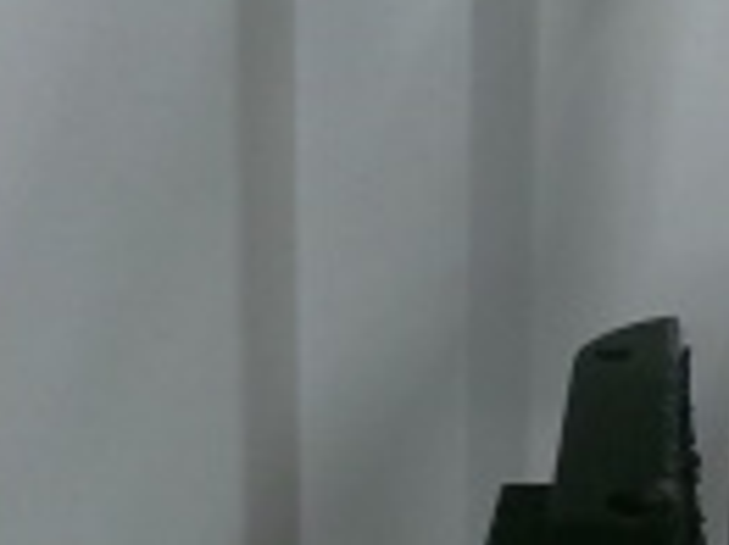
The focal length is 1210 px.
Query: Give the depth of the surface at (598, 197) relative to the camera. I need it in inches. Number only.
Result: 5.2
Query: Taking depth into account, what's the distance between the surface at (153, 36) and the surface at (281, 241) (inches)? Number only.
Result: 1.0
Query: How far off is the surface at (281, 241) from whoever took this picture (inches)? Number only.
Result: 5.6
